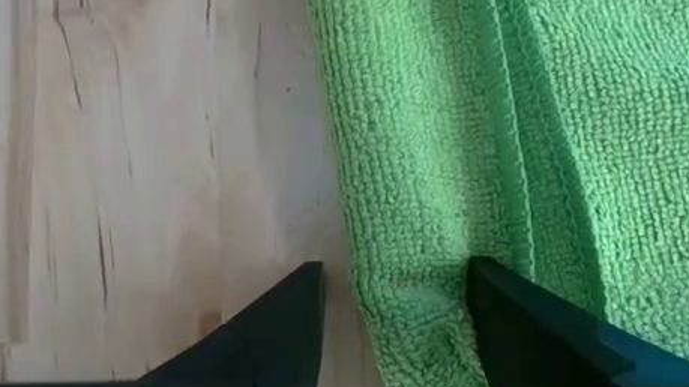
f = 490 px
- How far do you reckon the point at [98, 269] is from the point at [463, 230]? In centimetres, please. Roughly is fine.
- 8 cm.
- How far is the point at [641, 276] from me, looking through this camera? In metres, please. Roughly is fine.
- 0.10 m.
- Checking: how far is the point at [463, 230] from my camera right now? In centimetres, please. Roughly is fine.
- 10 cm.
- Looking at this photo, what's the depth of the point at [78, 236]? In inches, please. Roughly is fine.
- 4 in.
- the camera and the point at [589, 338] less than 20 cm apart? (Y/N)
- Y.
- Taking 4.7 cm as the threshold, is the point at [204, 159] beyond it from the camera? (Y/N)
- Y.
